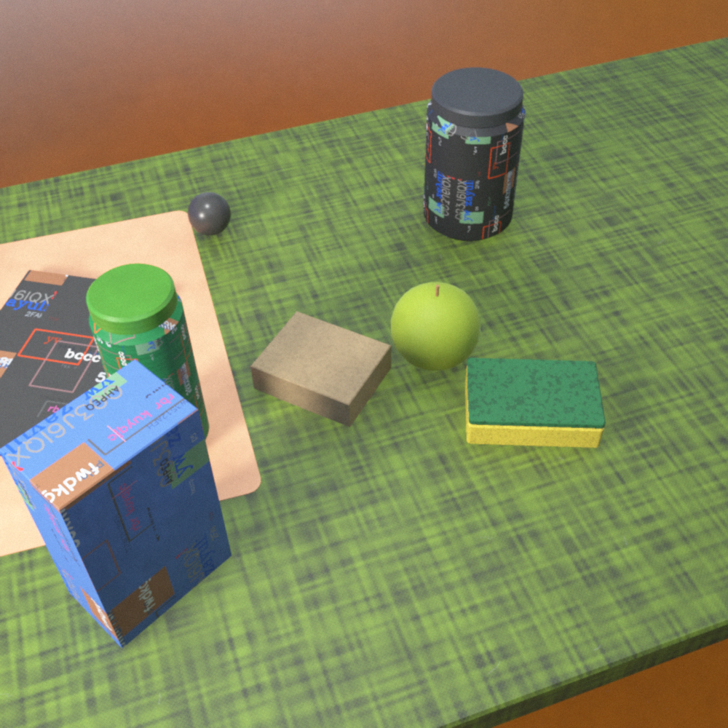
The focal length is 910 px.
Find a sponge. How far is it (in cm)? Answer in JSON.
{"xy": [533, 402], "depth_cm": 66.8}
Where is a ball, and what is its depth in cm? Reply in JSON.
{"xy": [209, 213], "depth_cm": 82.5}
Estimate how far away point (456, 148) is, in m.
0.769
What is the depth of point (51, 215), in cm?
88.2
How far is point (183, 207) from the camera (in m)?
0.886
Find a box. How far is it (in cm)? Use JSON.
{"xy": [123, 499], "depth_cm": 49.5}
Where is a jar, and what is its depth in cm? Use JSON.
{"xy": [472, 153], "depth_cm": 76.7}
